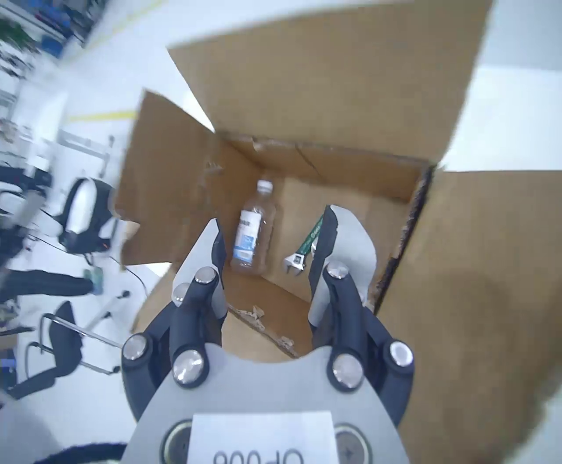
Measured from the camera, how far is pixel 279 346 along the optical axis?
24.1 cm

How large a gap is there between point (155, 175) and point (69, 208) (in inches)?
83.73

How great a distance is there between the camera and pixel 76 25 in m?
3.085

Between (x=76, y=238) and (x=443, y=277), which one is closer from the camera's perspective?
(x=443, y=277)

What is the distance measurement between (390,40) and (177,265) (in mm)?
384

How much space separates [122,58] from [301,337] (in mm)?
3513

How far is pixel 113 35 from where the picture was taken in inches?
103.79

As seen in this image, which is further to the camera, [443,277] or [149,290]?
[149,290]

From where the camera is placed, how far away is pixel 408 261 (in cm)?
18.1

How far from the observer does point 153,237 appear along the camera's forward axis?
0.308 meters

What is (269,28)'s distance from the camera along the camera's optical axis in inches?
6.33

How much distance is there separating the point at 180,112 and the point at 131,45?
3.184 metres

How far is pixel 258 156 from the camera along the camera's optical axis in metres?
0.378

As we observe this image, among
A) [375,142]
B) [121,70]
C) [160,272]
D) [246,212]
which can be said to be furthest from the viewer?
[121,70]

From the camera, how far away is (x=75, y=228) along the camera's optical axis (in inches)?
66.00

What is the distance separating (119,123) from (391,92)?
9.184 feet

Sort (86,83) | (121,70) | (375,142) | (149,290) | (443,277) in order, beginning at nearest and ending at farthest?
(443,277) → (375,142) → (149,290) → (121,70) → (86,83)

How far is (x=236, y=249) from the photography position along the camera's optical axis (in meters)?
0.408

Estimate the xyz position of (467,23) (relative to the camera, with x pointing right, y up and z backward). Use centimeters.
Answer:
(11.1, 11.4, -10.1)

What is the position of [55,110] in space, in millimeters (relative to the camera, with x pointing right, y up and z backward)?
(-1567, 828, -1398)

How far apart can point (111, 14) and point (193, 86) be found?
461.8 centimetres

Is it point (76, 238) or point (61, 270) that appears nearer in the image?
point (76, 238)

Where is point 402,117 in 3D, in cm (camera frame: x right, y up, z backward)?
(10.7, 8.8, -16.6)
